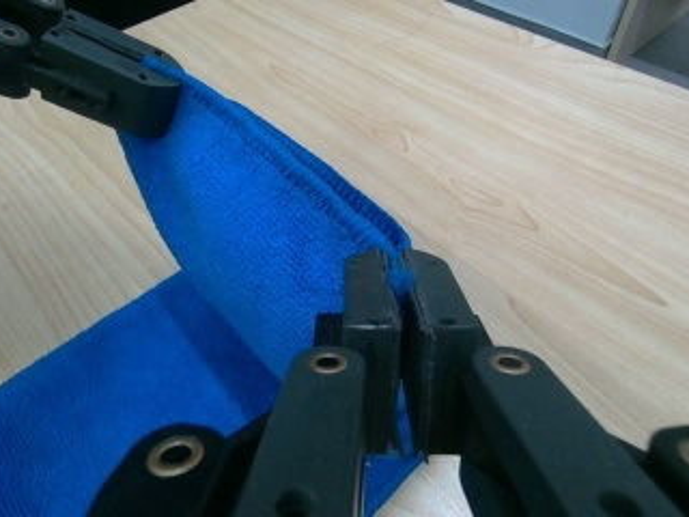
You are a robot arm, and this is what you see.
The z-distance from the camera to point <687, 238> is 25.0 cm.
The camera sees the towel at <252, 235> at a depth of 14.1 cm.
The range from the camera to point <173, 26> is 44.2 cm.
